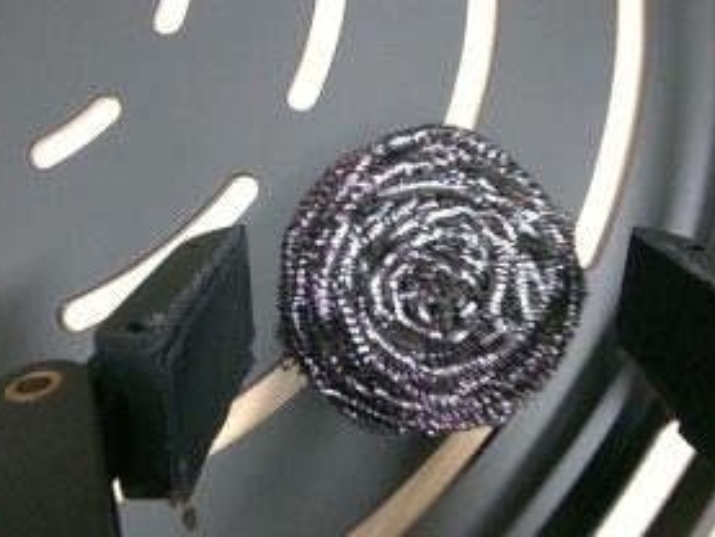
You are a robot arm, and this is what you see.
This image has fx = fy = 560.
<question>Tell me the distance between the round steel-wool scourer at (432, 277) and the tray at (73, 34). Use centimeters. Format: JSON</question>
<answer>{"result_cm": 11.8}</answer>
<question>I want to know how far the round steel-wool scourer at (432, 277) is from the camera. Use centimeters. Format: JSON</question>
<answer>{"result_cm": 9.8}</answer>
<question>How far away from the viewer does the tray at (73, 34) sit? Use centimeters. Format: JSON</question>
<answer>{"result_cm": 14.6}</answer>
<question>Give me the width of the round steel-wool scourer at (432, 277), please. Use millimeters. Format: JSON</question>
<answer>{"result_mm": 56}</answer>
